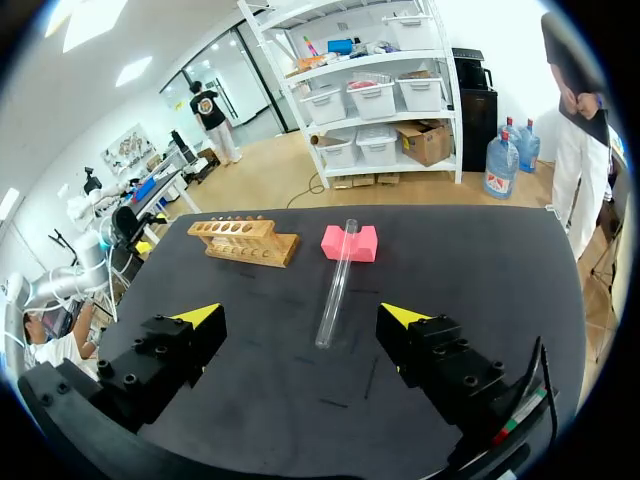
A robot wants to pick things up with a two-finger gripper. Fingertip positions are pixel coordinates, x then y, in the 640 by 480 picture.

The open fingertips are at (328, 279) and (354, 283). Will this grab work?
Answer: Yes

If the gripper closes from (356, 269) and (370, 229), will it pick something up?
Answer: Yes

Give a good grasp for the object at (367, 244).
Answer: [[321, 259], [376, 262]]

